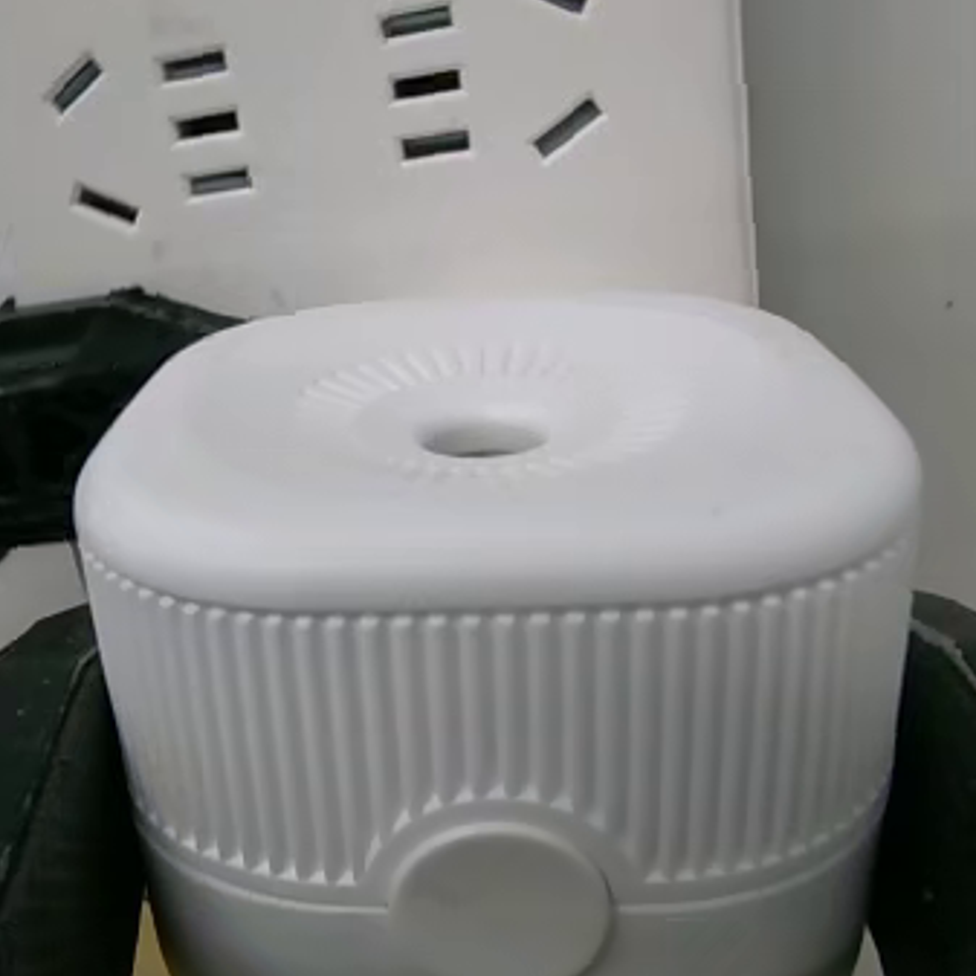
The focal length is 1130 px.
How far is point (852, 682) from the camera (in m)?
0.07
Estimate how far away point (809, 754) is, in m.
0.07
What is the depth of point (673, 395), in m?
0.08
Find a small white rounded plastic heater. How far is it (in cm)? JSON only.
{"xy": [499, 609], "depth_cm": 6.3}
